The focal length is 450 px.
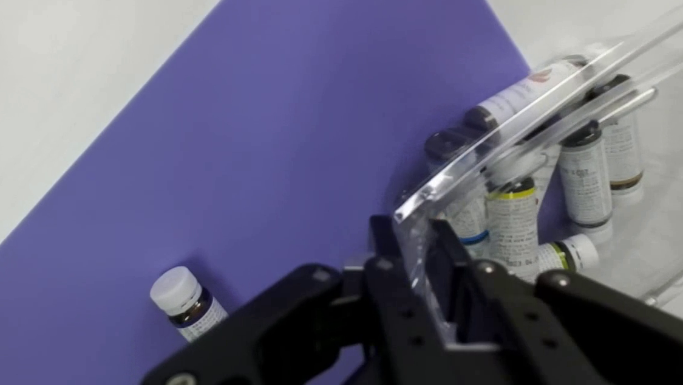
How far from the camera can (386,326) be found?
94mm

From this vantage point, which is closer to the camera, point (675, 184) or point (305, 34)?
point (305, 34)

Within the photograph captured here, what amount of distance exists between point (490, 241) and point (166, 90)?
17.1cm

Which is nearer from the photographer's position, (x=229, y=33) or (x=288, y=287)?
(x=288, y=287)

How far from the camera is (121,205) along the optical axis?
0.211 m

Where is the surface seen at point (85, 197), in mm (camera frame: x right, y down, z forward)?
(-119, 3, 205)

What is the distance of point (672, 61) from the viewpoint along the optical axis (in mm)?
244

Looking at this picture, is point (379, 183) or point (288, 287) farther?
point (379, 183)

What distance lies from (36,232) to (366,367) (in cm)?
18.8

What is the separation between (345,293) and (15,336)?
204 millimetres

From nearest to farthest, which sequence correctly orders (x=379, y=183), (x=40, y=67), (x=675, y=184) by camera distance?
(x=40, y=67) → (x=379, y=183) → (x=675, y=184)

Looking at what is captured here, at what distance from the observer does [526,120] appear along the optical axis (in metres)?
0.204

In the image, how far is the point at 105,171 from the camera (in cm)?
20.3

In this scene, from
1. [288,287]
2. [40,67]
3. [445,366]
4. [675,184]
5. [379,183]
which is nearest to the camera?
[445,366]

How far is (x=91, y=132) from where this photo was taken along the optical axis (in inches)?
7.66

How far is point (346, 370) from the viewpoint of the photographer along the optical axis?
0.975 feet

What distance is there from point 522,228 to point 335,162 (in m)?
0.098

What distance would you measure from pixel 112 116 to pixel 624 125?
0.248 meters

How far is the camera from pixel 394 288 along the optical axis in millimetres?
112

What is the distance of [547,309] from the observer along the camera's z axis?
0.103 meters

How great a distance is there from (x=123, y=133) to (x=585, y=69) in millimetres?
212

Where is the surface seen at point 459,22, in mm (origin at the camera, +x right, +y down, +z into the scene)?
(56, -82, 216)

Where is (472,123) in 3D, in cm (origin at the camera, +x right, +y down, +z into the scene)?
(6.1, -3.2, 20.9)
